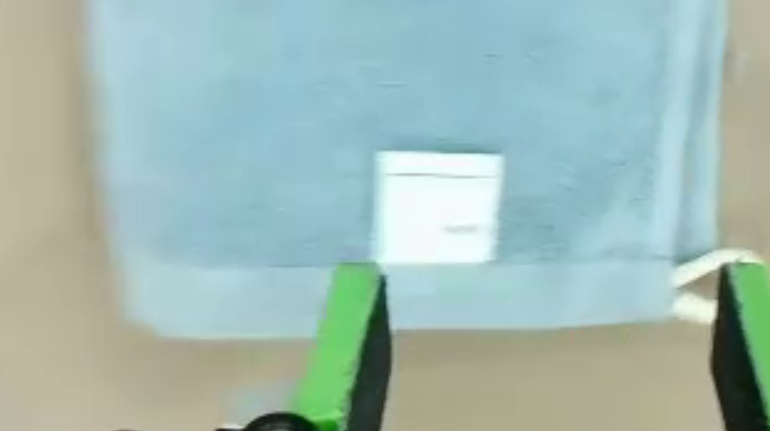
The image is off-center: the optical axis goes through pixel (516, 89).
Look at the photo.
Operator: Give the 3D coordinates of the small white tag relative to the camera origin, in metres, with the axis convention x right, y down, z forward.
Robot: [-0.024, 0.028, 0.248]
